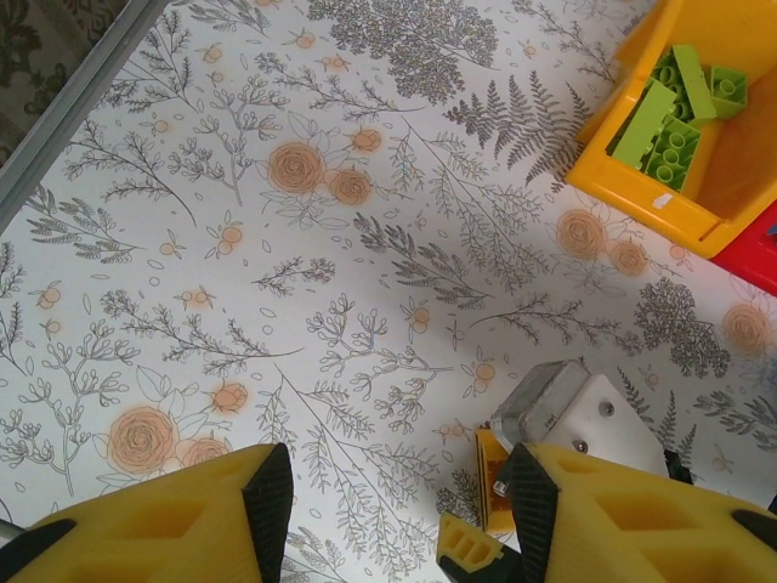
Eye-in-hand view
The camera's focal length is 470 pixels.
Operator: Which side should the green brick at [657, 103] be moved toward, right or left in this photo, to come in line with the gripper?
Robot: left
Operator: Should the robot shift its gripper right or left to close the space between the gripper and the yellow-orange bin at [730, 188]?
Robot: right
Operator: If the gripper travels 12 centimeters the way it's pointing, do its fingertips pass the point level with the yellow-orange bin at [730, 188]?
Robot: No
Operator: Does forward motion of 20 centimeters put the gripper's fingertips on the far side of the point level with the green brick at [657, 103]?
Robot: No
